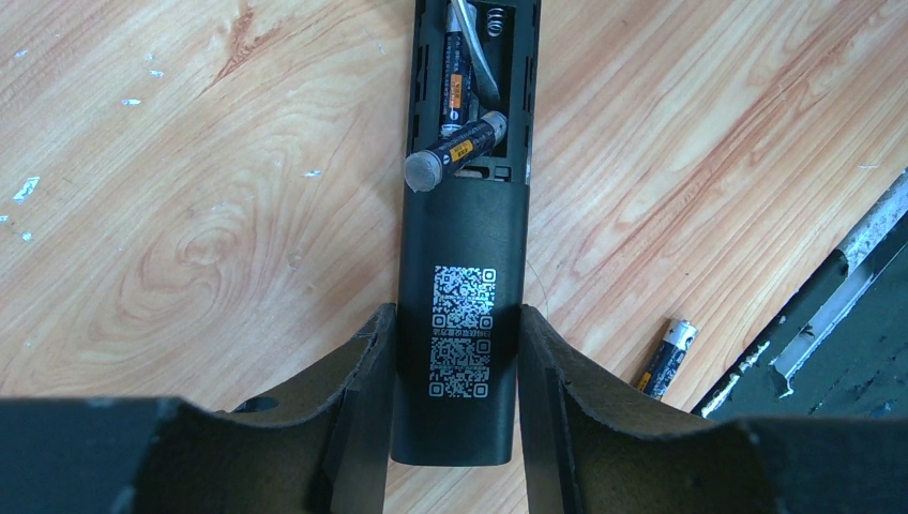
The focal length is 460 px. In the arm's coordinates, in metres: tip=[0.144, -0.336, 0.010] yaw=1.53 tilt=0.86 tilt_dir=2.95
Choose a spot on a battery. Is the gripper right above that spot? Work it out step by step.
Battery: pixel (679, 336)
Spot straight below the gripper: (457, 315)
Error right in the image ~ 0.081 m
Error up in the image ~ -0.010 m
Image right, in the arm's axes = (cos(yaw), sin(yaw)) = (cos(1.53), sin(1.53)) = (0.041, 0.999)
Image up, in the arm's axes = (-sin(yaw), cos(yaw)) = (-0.999, 0.041)
Move = error right * image right + error up * image up = 0.081 * (0.041, 0.999) + (-0.010) * (-0.999, 0.041) = (0.013, 0.081) m
Goal = tip + move = (0.144, -0.336) + (0.013, 0.081) = (0.157, -0.255) m
Distance to move = sqrt(0.013**2 + 0.081**2) = 0.082 m
Lined up (within 0.02 m)? 0.082 >= 0.02, so no
